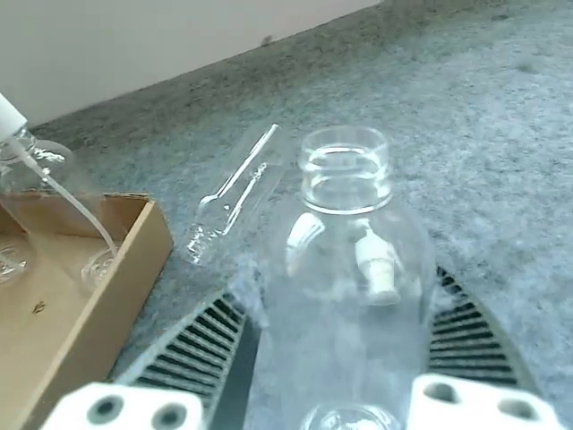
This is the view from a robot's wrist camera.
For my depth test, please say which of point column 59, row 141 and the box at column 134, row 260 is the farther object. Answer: point column 59, row 141
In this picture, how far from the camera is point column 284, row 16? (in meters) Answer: about 0.457 m
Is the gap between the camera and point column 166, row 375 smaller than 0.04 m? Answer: nope
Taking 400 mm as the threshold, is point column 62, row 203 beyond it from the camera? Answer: nope
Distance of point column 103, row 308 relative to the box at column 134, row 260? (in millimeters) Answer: about 32 mm
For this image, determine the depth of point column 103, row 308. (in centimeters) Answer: about 20.1 cm
